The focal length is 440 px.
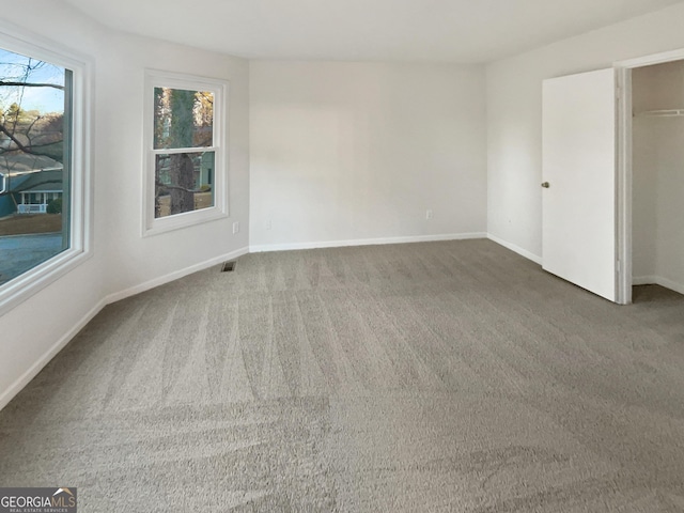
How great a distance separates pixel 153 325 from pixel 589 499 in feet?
9.79

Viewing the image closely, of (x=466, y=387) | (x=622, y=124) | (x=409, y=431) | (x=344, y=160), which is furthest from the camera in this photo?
(x=344, y=160)

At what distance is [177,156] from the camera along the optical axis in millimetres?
4660

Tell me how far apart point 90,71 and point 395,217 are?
3982mm

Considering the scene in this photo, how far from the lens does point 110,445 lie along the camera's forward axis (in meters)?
2.01

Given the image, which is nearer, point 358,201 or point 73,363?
point 73,363

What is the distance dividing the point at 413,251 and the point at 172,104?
3.29 metres

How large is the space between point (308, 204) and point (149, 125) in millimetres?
2267

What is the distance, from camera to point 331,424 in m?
2.15

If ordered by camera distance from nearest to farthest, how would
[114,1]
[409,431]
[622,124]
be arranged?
[409,431]
[114,1]
[622,124]

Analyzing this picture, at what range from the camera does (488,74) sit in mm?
6066

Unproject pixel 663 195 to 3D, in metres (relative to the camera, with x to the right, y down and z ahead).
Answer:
(2.98, -0.57, 4.09)

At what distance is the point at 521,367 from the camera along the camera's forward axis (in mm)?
2697

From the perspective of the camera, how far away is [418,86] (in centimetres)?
600

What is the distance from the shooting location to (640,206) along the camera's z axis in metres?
4.20

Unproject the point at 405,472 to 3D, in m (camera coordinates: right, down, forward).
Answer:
(0.26, 0.89, 1.82)

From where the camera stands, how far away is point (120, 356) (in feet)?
9.50

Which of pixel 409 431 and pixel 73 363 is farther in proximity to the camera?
pixel 73 363

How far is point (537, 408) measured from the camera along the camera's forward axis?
2.25 m

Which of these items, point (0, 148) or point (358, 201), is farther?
point (358, 201)

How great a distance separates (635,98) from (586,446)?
11.6 feet

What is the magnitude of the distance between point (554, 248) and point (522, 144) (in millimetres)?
1518

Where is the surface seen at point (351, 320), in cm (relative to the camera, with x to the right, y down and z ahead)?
(7, 51, 352)
